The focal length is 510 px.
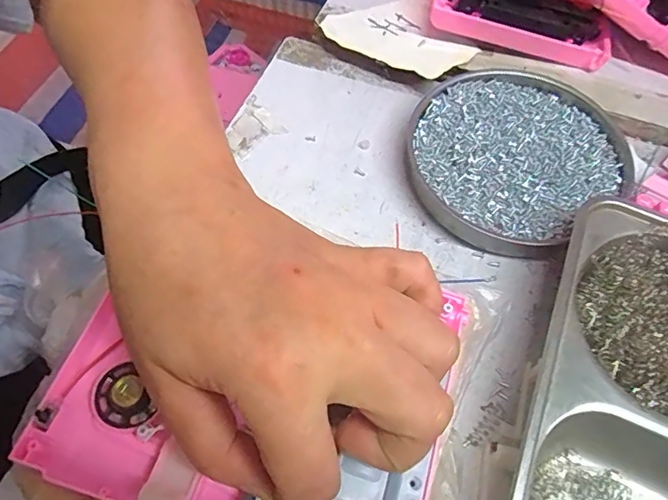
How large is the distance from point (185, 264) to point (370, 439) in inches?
3.40

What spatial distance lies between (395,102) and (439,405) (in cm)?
25.7

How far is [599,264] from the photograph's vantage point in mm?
268

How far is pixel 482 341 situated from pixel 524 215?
0.094 metres

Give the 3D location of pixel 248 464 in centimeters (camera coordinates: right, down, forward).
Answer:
(-3.0, 7.5, 18.0)

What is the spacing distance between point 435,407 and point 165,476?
0.378 feet

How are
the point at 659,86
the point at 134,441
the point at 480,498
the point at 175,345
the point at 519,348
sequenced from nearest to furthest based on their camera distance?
the point at 175,345 < the point at 134,441 < the point at 480,498 < the point at 519,348 < the point at 659,86

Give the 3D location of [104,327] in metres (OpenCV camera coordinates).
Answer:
(-0.105, 0.036, 0.235)

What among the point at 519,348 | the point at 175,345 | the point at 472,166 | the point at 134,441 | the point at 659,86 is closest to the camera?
the point at 175,345

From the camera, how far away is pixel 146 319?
163 mm

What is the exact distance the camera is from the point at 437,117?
337 mm

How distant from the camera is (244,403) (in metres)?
0.155

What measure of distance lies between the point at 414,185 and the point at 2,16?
243 millimetres

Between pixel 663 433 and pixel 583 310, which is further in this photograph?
pixel 583 310

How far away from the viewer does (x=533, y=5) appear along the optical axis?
1.154 feet

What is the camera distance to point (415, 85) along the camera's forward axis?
0.376 meters

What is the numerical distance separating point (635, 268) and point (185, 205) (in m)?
0.226

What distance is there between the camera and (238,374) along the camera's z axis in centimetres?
15.3

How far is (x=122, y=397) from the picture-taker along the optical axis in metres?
0.216

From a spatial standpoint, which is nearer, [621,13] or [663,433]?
[663,433]

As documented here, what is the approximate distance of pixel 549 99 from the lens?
349mm

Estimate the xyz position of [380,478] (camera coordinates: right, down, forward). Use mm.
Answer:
(17, 83, 186)

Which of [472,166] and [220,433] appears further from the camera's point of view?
[472,166]
